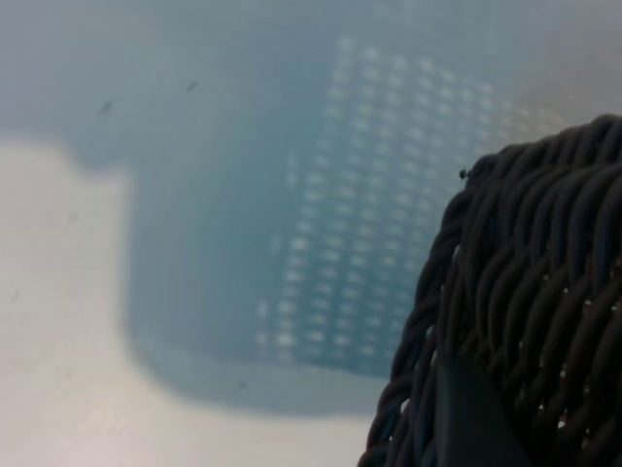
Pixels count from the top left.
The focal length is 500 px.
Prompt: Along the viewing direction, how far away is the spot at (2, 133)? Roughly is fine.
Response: 10 centimetres

